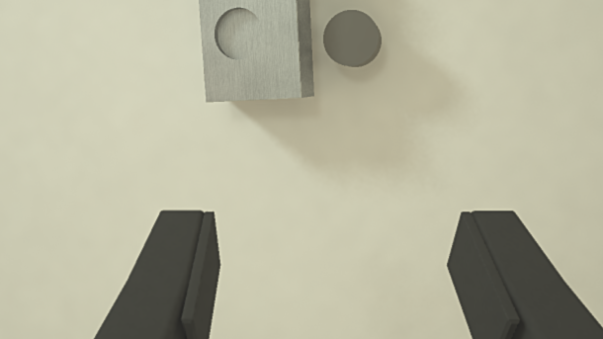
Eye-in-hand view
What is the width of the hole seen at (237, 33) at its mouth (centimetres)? 3.0
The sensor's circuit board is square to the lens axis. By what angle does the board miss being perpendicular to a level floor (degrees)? 73
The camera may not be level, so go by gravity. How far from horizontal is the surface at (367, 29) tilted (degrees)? 0
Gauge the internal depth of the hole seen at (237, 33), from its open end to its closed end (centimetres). 0.5
